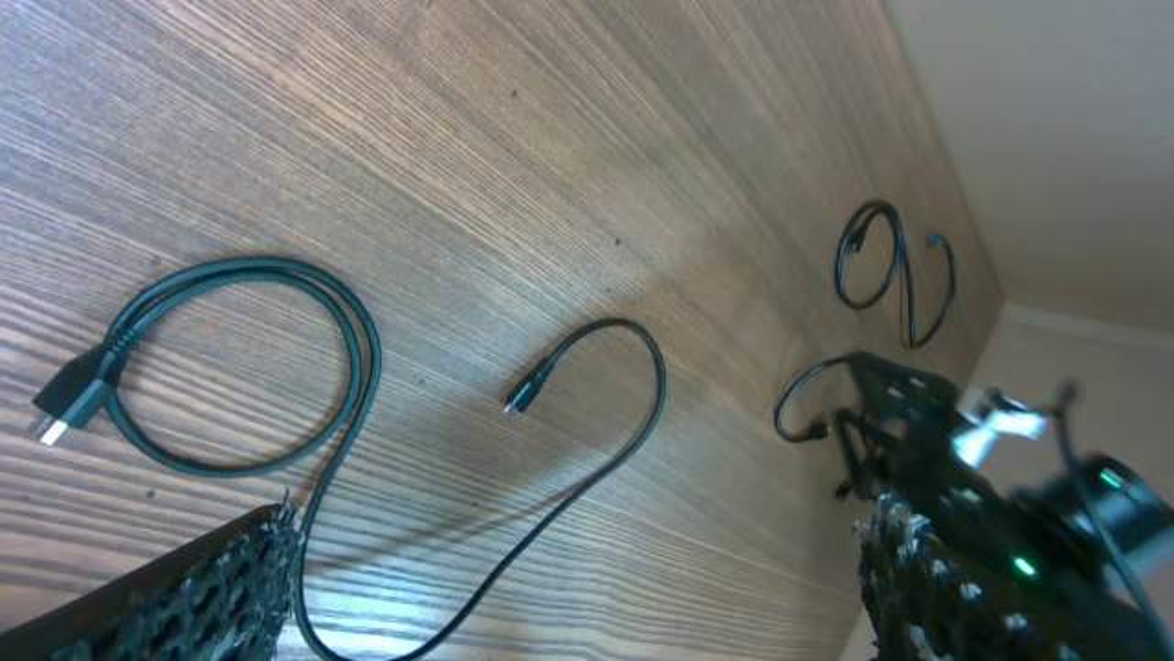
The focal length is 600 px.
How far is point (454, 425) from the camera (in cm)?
36.7
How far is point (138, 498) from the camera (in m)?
0.273
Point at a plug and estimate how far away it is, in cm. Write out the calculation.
Pixel: (76, 393)
Edge pixels: (35, 437), (114, 351)
Span in pixels = sqrt((114 - 35)^2 + (437 - 351)^2) = 117 px
Real span: about 5.0 cm
Distance = focal length * real span / span in pixels = 600 * 5.0 / 117 = 25.6 cm
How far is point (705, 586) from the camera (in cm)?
58.7
